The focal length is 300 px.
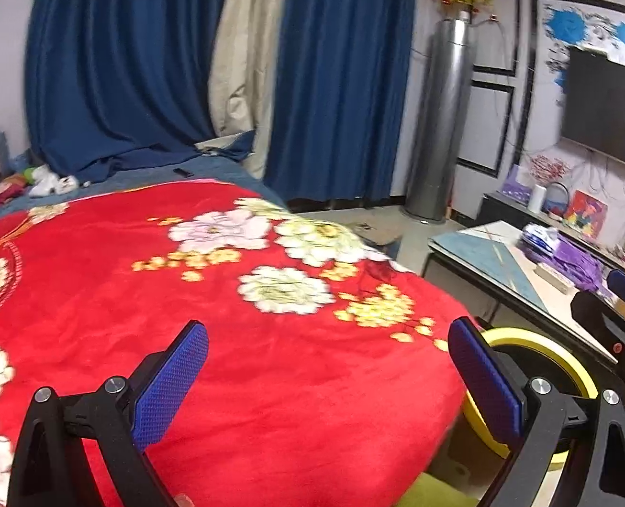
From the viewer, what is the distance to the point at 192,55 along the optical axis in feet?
4.102

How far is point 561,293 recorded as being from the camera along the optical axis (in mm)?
684

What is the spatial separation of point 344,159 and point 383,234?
2.965 feet

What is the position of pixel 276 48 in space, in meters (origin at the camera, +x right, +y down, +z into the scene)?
(-0.234, -1.260, 1.489)

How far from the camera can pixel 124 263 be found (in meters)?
0.326

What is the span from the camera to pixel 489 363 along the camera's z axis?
0.076 meters

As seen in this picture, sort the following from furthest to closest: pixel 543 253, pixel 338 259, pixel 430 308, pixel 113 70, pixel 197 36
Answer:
1. pixel 197 36
2. pixel 113 70
3. pixel 543 253
4. pixel 338 259
5. pixel 430 308

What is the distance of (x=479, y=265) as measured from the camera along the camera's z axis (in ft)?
2.636

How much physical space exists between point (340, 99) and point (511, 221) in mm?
1443

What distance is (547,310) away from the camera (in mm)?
607

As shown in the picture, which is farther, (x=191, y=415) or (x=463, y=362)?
(x=191, y=415)

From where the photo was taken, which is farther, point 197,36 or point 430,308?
point 197,36

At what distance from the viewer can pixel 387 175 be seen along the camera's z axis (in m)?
2.314

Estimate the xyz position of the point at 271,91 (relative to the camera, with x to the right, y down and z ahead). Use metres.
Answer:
(-0.263, -0.993, 1.601)

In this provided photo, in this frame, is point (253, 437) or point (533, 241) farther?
point (533, 241)

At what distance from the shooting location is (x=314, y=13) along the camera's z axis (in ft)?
4.655

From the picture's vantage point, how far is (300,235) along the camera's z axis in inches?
18.14

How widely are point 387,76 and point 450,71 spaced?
53.4cm

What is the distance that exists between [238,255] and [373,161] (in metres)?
2.027

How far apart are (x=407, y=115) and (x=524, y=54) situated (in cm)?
121.0

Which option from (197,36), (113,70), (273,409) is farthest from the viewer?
(197,36)

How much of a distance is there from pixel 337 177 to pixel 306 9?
124.8 centimetres

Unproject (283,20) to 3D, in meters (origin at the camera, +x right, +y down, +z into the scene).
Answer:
(-0.203, -1.452, 1.409)
